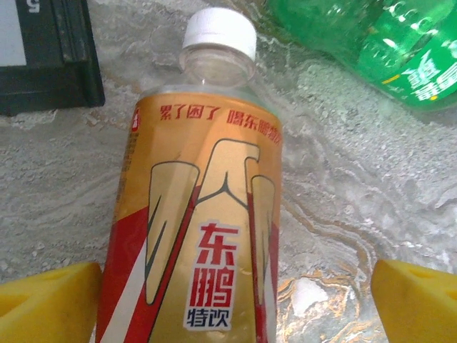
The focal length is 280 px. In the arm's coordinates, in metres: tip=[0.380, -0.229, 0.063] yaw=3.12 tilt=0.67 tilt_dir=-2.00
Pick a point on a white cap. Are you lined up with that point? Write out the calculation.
White cap: at (221, 30)
Spot straight below the gripper: (235, 277)
Gap right in the picture ≈ -0.007 m
Gap up in the picture ≈ 0.086 m
Picture right, in the arm's axes = (cos(yaw), sin(yaw)) = (cos(3.12), sin(3.12)) = (-1.000, 0.022)
Picture up, in the arm's axes = (-sin(yaw), cos(yaw)) = (-0.022, -1.000)
Move = gap right * picture right + gap up * picture up = -0.007 * (-1.000, 0.022) + 0.086 * (-0.022, -1.000) = (0.005, -0.086) m
New position = tip + move = (0.380, -0.229) + (0.005, -0.086) = (0.385, -0.315) m
Distance to move = sqrt(0.005^2 + (-0.086)^2) = 0.086 m
Lined up (within 0.02 m)? 0.086 >= 0.02, so no
